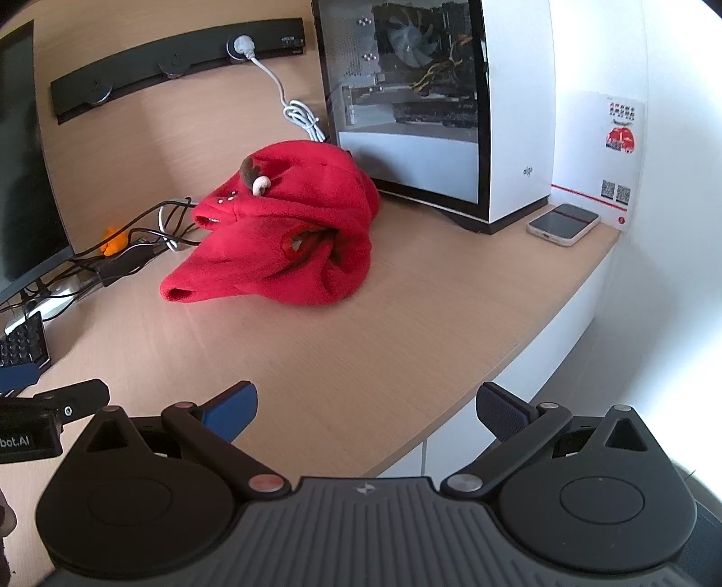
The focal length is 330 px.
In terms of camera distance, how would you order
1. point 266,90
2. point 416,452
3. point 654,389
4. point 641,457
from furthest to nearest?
point 266,90, point 654,389, point 416,452, point 641,457

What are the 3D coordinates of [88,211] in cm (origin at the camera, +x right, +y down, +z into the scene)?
(-46.6, -16.0, 42.5)

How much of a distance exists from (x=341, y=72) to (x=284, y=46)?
13.8cm

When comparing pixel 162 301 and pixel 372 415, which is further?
pixel 162 301

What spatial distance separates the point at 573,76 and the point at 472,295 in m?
0.390

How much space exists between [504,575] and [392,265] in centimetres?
36.2

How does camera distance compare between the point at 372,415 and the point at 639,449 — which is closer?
the point at 639,449

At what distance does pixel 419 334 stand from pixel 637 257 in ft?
1.284

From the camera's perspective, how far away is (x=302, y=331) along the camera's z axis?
308 millimetres

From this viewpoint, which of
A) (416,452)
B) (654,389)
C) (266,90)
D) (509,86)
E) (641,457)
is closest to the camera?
(641,457)

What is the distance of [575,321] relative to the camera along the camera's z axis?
0.384 metres

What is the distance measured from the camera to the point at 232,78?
48.3cm

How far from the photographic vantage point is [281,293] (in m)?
0.326

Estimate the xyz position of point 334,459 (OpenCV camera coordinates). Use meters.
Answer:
(-0.020, 0.097, 0.203)

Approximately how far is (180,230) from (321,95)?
0.380m

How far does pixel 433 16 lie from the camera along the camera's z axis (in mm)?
313

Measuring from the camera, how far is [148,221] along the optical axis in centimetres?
50.5

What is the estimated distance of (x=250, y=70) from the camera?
494mm

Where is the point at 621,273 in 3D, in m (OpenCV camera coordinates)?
(0.401, -0.052, 0.429)

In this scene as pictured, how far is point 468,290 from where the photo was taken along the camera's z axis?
336 mm

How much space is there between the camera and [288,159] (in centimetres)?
44.6

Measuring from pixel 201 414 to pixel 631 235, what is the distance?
1.823ft

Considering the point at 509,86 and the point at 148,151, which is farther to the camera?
the point at 148,151
